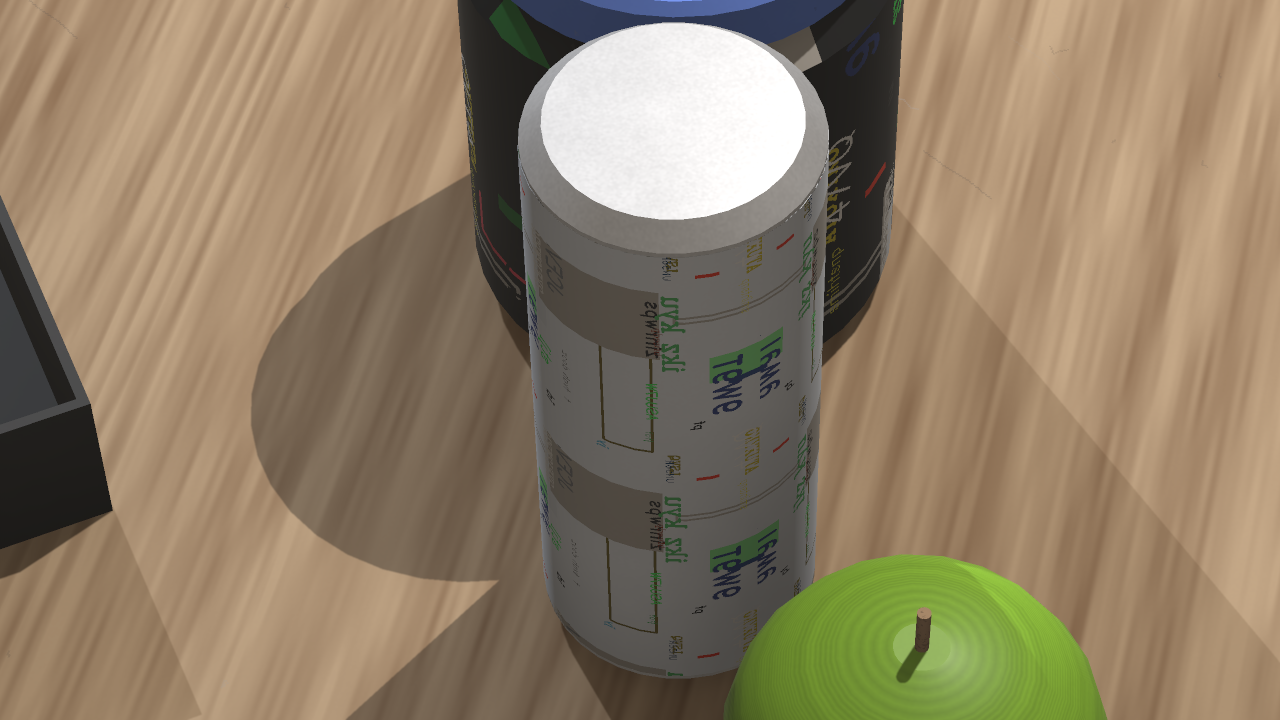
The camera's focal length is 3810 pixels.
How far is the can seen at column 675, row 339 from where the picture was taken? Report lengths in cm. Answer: 65
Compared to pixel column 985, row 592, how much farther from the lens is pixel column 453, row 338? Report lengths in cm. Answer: 12
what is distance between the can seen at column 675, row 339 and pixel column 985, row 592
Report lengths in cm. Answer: 7
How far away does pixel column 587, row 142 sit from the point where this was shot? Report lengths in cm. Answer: 64
